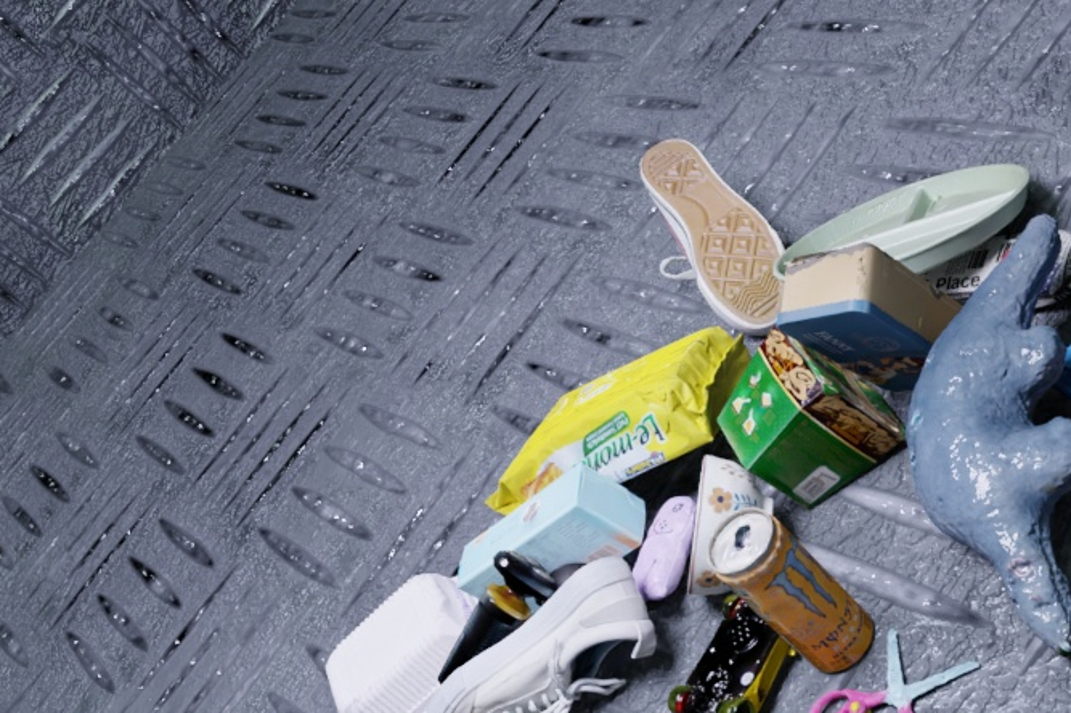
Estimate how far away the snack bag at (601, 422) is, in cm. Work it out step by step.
Opposite edges: (486, 501), (735, 383)
Real span across the view ≈ 24.8 cm
Span in pixels = sqrt((735 - 486)^2 + (501 - 383)^2) = 276 px
Focal length ≈ 1470 px
Distance from the camera = focal length * real span / span in pixels = 1470 * 24.8 / 276 = 132.1 cm
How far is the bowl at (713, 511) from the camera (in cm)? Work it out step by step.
Opposite edges: (730, 460), (709, 595)
Real span across the view ≈ 11.0 cm
Span in pixels = sqrt((730 - 709)^2 + (595 - 460)^2) = 137 px
Distance from the camera = focal length * real span / span in pixels = 1470 * 11.0 / 137 = 118.0 cm
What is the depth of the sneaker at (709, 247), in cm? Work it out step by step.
Opposite edges: (639, 166), (779, 309)
Real span across the view ≈ 19.4 cm
Span in pixels = sqrt((779 - 639)^2 + (309 - 166)^2) = 200 px
Distance from the camera = focal length * real span / span in pixels = 1470 * 19.4 / 200 = 142.6 cm
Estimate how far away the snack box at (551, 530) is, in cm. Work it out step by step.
Opposite edges: (459, 561), (645, 507)
Real span across the view ≈ 17.1 cm
Span in pixels = sqrt((645 - 459)^2 + (561 - 507)^2) = 194 px
Distance from the camera = focal length * real span / span in pixels = 1470 * 17.1 / 194 = 129.6 cm
